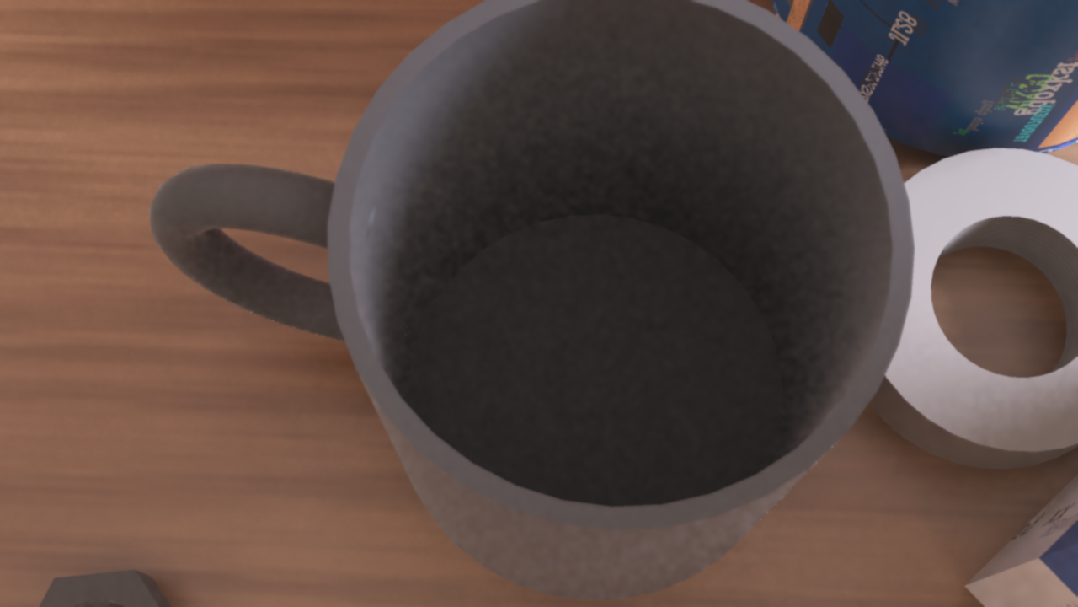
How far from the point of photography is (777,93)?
23.1 cm

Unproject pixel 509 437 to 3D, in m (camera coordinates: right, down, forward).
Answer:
(-0.006, 0.026, 0.299)

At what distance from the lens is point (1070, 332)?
0.31 meters

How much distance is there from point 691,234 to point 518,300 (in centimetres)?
3.7

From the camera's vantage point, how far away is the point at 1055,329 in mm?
310

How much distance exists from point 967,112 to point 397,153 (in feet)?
0.40

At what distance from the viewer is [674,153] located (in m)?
0.27

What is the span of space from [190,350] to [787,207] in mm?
125

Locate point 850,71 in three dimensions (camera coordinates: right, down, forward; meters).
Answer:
(0.061, -0.045, 0.302)

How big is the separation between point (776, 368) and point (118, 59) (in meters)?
0.15

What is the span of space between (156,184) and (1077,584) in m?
0.19

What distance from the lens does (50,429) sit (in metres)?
0.30

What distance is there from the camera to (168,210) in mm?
234

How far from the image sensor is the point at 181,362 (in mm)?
308

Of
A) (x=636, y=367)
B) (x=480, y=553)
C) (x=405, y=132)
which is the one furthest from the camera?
(x=636, y=367)

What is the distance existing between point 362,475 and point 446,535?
0.067 ft

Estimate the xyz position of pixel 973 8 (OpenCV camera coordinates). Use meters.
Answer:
(0.073, -0.049, 0.258)

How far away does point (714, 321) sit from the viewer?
0.31m

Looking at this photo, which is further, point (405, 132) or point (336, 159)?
point (336, 159)

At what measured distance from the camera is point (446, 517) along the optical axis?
10.16 inches

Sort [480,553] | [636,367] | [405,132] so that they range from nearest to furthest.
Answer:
[405,132]
[480,553]
[636,367]

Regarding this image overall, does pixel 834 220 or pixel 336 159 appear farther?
pixel 336 159

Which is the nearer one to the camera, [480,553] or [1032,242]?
[480,553]
